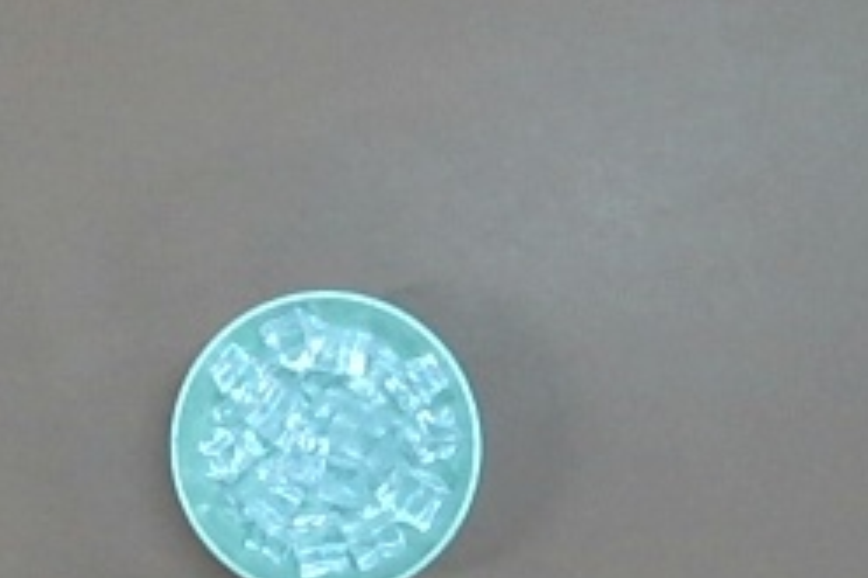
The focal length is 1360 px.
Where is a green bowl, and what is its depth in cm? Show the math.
Position in the image: (215, 520)
Opposite edges: (173, 446), (481, 446)
Apparent size = 481 − 173 = 308 px
Physical size ≈ 13.5 cm
Depth = focal length × physical size ÷ apparent size = 1360 × 13.5 ÷ 308 = 59.6 cm
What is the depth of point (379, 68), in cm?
62.2
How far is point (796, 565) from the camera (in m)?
0.630
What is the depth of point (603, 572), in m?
0.635
